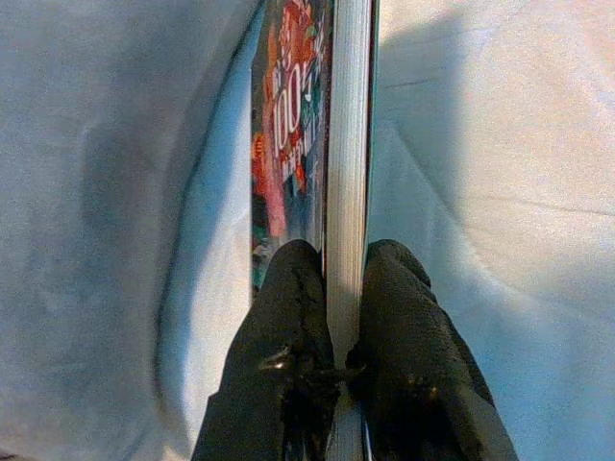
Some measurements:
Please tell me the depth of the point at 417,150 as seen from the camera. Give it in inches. 6.8 in
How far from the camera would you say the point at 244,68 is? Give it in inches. 10.1 in
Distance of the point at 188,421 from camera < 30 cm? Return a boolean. True
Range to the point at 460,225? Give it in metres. 0.153 m
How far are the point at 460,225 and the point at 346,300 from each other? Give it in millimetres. 94 mm
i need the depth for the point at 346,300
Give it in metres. 0.077 m
